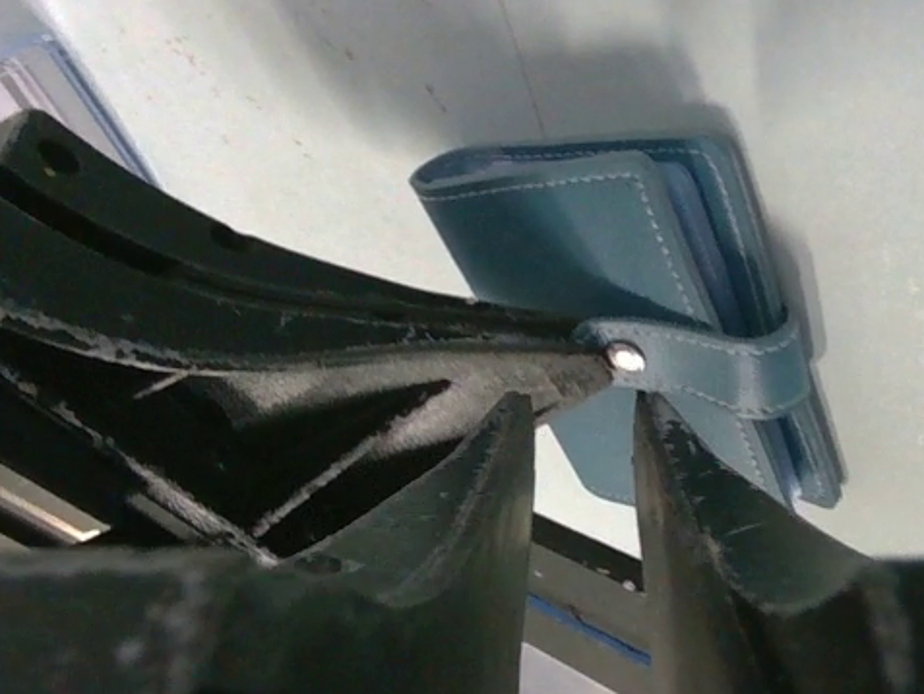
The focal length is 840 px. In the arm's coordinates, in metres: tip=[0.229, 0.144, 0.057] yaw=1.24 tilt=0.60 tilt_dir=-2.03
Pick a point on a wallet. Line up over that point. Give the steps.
Wallet: pixel (599, 229)
Where the gripper would land: (670, 302)
Offset right in the picture ≈ -0.018 m
Offset up in the picture ≈ 0.012 m
Picture right, in the arm's axes = (cos(yaw), sin(yaw)) = (cos(1.24), sin(1.24)) = (0.325, 0.946)
Picture up, in the arm's axes = (-sin(yaw), cos(yaw)) = (-0.946, 0.325)
Move = offset right * picture right + offset up * picture up = -0.018 * (0.325, 0.946) + 0.012 * (-0.946, 0.325) = (-0.017, -0.013) m
Goal = tip + move = (0.229, 0.144) + (-0.017, -0.013) = (0.212, 0.131) m
Distance to move = sqrt((-0.017)^2 + (-0.013)^2) = 0.021 m
Lined up before the move (within 0.02 m)? 0.021 >= 0.02, so no
